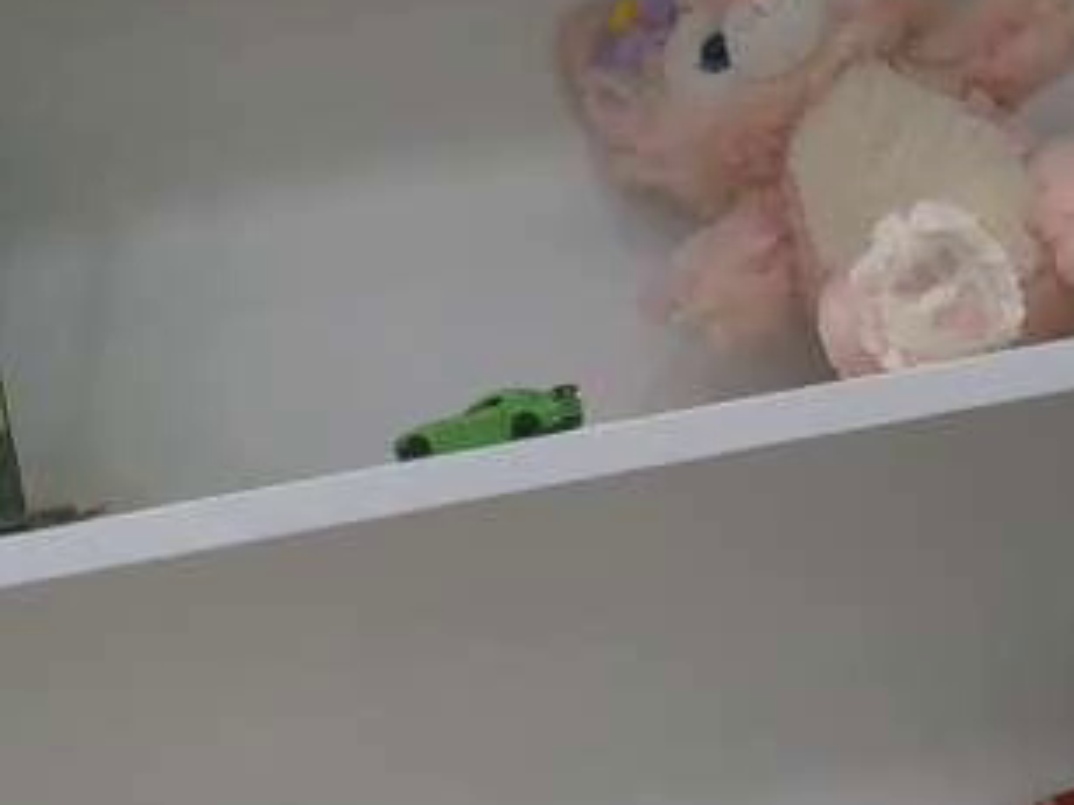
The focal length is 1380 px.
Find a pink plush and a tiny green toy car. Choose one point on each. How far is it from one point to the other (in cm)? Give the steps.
Pink plush: at (890, 117), depth ≈ 61.8 cm
Tiny green toy car: at (495, 418), depth ≈ 57.2 cm
Difference in the image plane ≈ 22.3 cm
Depth difference = 61.8 - 57.2 = 4.6 cm
Distance = √(difference in the image plane² + depth difference²) = √(22.3² + 4.6²) = 22.8 cm
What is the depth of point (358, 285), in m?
0.73
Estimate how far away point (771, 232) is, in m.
0.65
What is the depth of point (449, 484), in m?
0.50
